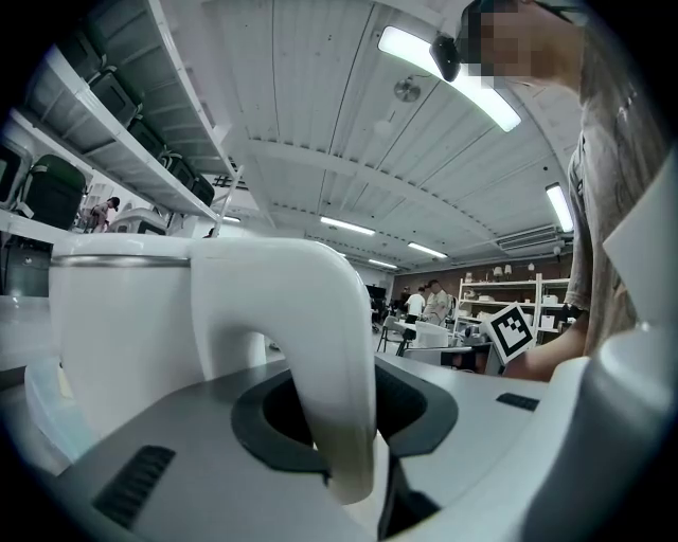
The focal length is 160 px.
- For this image, determine the depth of the point at 451,211.
- 2.47 m
- How far is the point at 319,283 from where the picture was taken?
- 0.06 m
- How far away from the viewer does the point at 337,234 sit?
- 4.86 m
- What's the distance to the point at 474,313 from the camera position?
- 3.37 m
